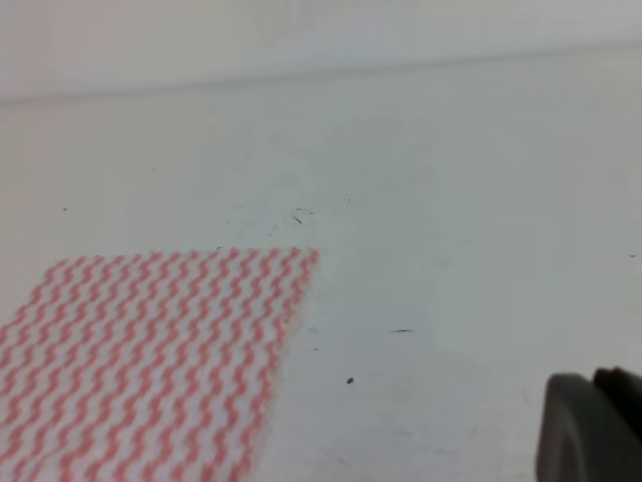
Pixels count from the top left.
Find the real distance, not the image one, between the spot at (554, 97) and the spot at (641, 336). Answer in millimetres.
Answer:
Roughly 319 mm.
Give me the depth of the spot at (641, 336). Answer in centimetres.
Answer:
Roughly 35.9 cm from the viewpoint.
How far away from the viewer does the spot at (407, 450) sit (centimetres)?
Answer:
Depth: 31.4 cm.
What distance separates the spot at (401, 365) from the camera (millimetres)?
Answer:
About 363 mm.
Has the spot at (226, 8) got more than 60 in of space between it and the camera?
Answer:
no
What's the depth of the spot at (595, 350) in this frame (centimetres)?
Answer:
Looks like 35.4 cm.
